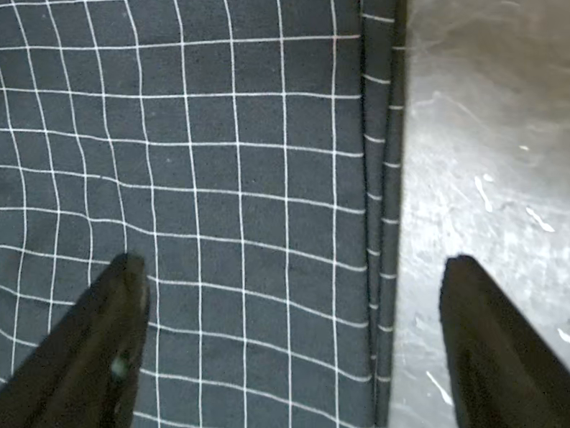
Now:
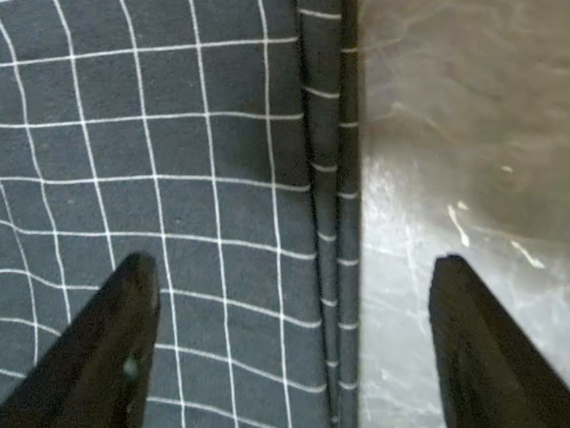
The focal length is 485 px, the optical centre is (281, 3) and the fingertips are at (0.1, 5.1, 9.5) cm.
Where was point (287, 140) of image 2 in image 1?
[346, 116]
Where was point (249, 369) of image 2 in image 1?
[303, 309]
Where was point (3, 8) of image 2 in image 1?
[135, 4]
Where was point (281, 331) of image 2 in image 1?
[333, 275]
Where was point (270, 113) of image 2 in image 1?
[335, 93]
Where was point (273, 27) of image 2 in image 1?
[341, 27]
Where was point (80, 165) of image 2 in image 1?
[179, 131]
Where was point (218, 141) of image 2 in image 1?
[291, 116]
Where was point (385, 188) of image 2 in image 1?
[424, 161]
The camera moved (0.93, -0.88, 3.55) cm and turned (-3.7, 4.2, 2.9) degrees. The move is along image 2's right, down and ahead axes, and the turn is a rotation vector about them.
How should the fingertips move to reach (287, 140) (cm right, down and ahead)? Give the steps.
In image 1: (346, 116)
Lens distortion: small
With the camera's turn undone = (346, 116) rotated by (3.7, -4.2, -2.9) degrees = (314, 80)
Shift in y = 80 − 140 = -60 px
Pixels from centre = 80 − 3 = 77 px
Depth = (focal length × move down − pixels from centre × move ahead) ÷ shift = (485 × (-0.88) − 77 × 3.55) ÷ (-60) = (-426.8 − 273.35) ÷ (-60) = -700.15 ÷ (-60) = 11.7 cm
Right of the camera ≈ 0.1 cm
Down from the camera ≈ 3.1 cm
From the fingertips = (right, down, depth) − fingertips = (0.1, 3.1, 11.7) − (0.1, 5.1, 9.5) = (0.0, -2.0, 2.2) cm
Would the fingertips close on that exact spot? no
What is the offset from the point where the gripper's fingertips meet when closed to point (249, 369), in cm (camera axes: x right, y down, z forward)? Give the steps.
In image 1: (303, 309)
Lens distortion: small
With the camera's turn undone = (303, 309) rotated by (3.7, -4.2, -2.9) degrees = (281, 266)
Shift in y = 266 − 369 = -103 px
Pixels from centre = 266 − 3 = 263 px
Depth = (focal length × move down − pixels from centre × move ahead) ÷ shift = (485 × (-0.88) − 263 × 3.55) ÷ (-103) = (-426.8 − 933.65) ÷ (-103) = -1360.45 ÷ (-103) = 13.2 cm
Right of the camera ≈ -0.9 cm
Down from the camera ≈ 9.3 cm
From the fingertips = (right, down, depth) − fingertips = (-0.9, 9.3, 13.2) − (0.1, 5.1, 9.5) = (-1.0, 4.2, 3.7) cm
Would the fingertips close on that exact spot? no
